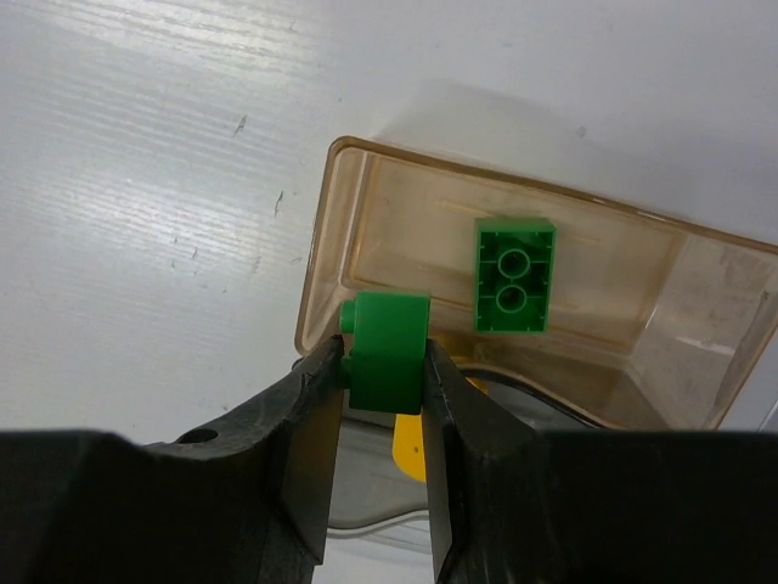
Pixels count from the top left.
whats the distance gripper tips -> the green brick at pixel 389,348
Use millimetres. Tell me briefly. The green brick at pixel 389,348 sits 12 millimetres from the gripper's fingertips.
